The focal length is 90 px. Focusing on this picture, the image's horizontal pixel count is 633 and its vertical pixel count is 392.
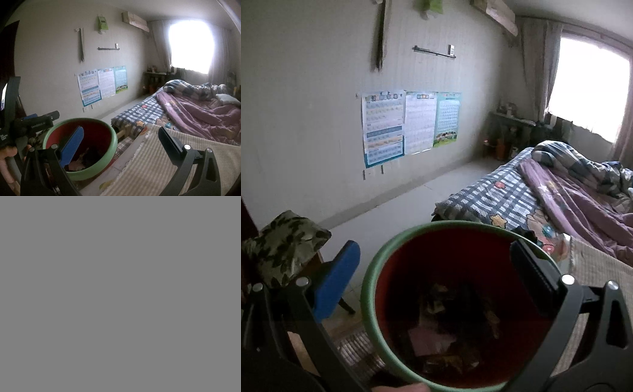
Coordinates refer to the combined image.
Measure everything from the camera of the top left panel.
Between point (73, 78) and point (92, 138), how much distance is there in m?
1.221

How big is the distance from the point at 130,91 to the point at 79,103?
4.579 feet

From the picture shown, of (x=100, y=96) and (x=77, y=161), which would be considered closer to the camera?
(x=77, y=161)

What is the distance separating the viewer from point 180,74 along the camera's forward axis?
2209mm

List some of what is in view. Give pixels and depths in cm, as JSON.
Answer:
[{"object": "bed", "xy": [148, 110], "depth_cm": 109.8}]

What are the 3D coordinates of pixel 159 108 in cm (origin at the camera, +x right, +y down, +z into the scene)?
(50.4, 9.2, 112.8)

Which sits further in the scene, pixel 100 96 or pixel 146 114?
pixel 100 96

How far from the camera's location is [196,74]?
74.05 inches

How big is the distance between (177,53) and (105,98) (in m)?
2.399

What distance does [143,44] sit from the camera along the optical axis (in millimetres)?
2347

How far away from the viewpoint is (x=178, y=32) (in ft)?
5.710

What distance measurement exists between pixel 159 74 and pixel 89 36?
216.5cm

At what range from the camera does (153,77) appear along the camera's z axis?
2.740 m

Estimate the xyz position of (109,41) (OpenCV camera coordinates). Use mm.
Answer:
(-224, -1190, 1550)

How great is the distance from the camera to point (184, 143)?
0.241 m

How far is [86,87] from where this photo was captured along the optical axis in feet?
4.869

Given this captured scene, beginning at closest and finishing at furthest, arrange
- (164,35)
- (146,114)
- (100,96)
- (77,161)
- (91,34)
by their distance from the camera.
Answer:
(77,161) → (146,114) → (91,34) → (100,96) → (164,35)

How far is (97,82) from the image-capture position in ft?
5.294
